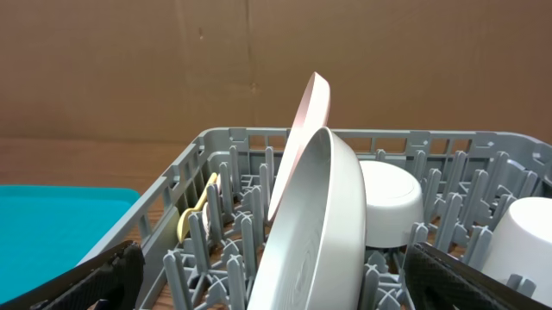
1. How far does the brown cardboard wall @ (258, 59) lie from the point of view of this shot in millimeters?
574
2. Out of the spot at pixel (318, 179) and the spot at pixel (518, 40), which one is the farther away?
spot at pixel (518, 40)
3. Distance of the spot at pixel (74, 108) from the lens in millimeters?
697
